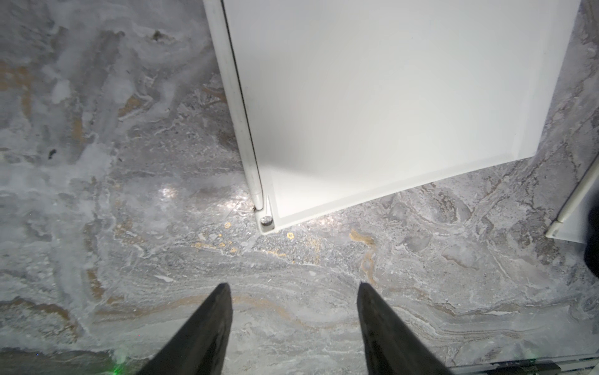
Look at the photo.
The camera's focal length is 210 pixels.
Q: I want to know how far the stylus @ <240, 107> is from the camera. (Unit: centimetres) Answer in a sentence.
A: Relative to the camera, the stylus @ <240, 107> sits at a depth of 11.9 centimeters.
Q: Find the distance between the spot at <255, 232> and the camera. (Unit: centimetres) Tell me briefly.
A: The spot at <255, 232> is at a depth of 14.8 centimeters.
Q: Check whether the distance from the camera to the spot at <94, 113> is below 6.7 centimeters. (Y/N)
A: N
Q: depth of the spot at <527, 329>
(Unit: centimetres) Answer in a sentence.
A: In this image, the depth of the spot at <527, 329> is roughly 31.5 centimeters.
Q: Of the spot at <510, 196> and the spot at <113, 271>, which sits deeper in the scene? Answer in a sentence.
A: As for the spot at <510, 196> and the spot at <113, 271>, the farther away is the spot at <510, 196>.
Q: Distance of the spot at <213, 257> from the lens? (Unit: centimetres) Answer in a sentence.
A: From the lens, the spot at <213, 257> is about 14.7 centimeters away.
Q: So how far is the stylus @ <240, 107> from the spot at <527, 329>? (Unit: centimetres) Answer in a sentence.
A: The distance from the stylus @ <240, 107> to the spot at <527, 329> is 49.3 centimeters.
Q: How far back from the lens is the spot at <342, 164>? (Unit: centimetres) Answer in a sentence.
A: The distance between the camera and the spot at <342, 164> comes out to 14.5 centimeters.
